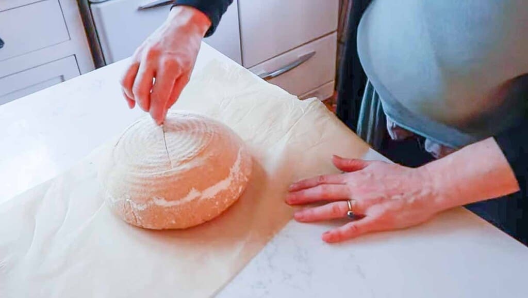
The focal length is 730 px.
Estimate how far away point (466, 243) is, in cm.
98.2
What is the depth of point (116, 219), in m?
1.051
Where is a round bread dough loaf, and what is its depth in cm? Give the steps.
Location: (175, 171)
Edges: (102, 186), (250, 157)
Size in the image = sqrt((250 - 102)^2 + (186 - 157)^2) = 151 px
Physical size ≈ 21.5 cm
Depth = focal length * physical size / size in the image = 730 * 21.5 / 151 = 103.9 cm
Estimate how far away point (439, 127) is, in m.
1.051
